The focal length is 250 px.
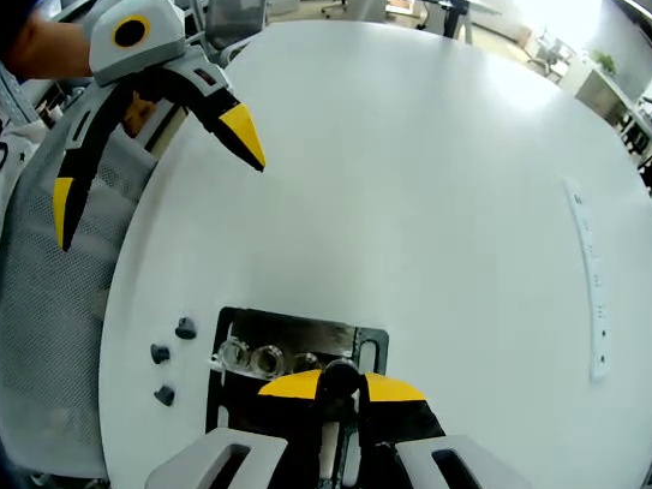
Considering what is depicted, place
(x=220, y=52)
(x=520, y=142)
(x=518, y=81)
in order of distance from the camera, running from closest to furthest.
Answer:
(x=520, y=142) < (x=518, y=81) < (x=220, y=52)

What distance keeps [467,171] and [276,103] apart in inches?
9.95

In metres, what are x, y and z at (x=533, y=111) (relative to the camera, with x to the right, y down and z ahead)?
(0.396, -0.264, 0.317)

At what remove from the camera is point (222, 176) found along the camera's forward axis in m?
0.25

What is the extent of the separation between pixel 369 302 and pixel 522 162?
11.40 inches

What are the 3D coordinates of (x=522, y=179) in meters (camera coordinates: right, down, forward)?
(0.251, -0.086, 0.247)

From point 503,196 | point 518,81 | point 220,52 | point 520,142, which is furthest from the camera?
point 220,52

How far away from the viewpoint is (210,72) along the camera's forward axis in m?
0.14

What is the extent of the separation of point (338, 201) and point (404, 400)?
0.19 metres

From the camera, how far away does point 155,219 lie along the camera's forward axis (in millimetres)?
235

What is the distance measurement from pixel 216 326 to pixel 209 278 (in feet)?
0.14

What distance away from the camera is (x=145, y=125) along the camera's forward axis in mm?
1238

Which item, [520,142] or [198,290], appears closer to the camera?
[198,290]

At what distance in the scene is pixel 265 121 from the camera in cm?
28.2

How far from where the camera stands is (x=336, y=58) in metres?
0.35

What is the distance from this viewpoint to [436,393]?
0.17 meters

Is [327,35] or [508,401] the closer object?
[508,401]

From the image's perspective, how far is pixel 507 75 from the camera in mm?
368

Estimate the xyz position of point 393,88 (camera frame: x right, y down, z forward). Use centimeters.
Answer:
(9.5, -22.7, 31.0)

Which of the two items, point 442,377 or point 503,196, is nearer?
point 442,377

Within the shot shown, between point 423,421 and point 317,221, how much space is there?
18.5 cm

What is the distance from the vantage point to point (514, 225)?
22.2 centimetres

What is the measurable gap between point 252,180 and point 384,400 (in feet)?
0.75
